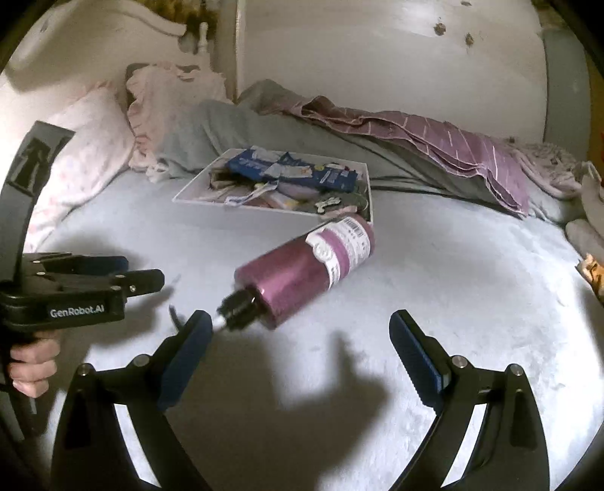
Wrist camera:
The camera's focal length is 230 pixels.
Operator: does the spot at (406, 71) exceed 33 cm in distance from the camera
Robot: Yes
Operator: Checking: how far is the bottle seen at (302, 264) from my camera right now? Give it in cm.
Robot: About 17.3 cm from the camera.
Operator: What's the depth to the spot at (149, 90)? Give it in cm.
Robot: Close to 53.5 cm.
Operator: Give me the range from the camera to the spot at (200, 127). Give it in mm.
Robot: Roughly 418 mm from the viewpoint.
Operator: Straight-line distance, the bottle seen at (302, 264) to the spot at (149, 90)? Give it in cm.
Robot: Straight line: 84.9 cm.
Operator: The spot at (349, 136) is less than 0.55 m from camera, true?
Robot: Yes
